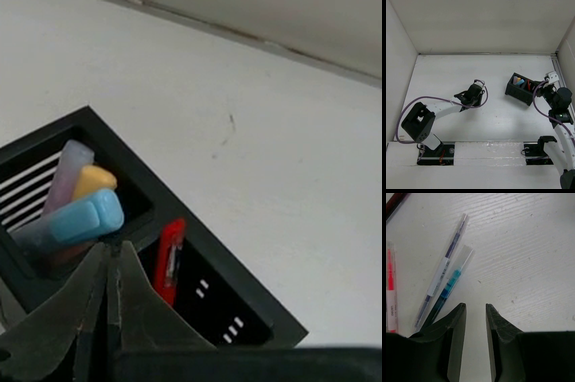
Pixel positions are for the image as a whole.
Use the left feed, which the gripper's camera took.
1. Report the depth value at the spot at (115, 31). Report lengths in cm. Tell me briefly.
The depth of the spot at (115, 31) is 57.7 cm.
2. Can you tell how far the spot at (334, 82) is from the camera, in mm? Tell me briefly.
Seen from the camera, the spot at (334, 82) lies at a depth of 586 mm.
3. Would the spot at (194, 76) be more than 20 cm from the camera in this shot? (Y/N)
Y
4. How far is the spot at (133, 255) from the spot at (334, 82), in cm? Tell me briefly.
Between the spot at (133, 255) and the spot at (334, 82), the distance is 50.3 cm.
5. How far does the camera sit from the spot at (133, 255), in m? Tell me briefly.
The spot at (133, 255) lies at roughly 0.130 m from the camera.
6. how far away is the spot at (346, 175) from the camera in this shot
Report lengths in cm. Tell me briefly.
The spot at (346, 175) has a depth from the camera of 51.2 cm.
